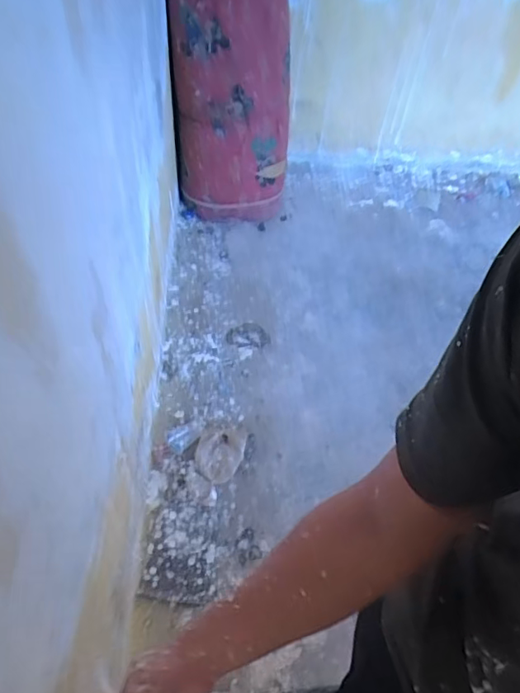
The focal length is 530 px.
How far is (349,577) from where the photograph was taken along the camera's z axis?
428 millimetres

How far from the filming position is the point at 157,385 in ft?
4.96

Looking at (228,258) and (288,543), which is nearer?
(288,543)

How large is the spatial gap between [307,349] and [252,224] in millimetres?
572

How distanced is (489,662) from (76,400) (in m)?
1.40

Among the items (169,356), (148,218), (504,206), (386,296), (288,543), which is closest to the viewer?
(288,543)

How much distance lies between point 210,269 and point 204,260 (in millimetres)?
39

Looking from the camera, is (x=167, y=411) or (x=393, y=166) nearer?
(x=167, y=411)

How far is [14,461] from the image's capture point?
1687mm

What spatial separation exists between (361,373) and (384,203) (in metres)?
0.91

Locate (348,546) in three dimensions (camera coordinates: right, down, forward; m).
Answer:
(0.070, 0.158, 0.419)

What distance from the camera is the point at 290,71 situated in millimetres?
1645

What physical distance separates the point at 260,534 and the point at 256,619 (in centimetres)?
86.0

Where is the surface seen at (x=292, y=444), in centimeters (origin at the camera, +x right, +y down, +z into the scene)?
(8.9, 26.8, 145.2)

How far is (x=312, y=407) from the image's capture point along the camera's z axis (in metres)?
1.52

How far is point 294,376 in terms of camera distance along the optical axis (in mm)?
1581

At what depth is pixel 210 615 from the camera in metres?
0.49

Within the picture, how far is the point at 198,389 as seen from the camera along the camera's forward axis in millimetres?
1546

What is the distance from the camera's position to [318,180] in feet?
7.12

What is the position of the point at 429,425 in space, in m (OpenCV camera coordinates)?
(0.110, 0.051, 0.344)

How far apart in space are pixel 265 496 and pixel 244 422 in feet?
0.76

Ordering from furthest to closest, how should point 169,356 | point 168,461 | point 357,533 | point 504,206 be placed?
point 504,206, point 169,356, point 168,461, point 357,533

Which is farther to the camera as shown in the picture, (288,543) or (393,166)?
(393,166)
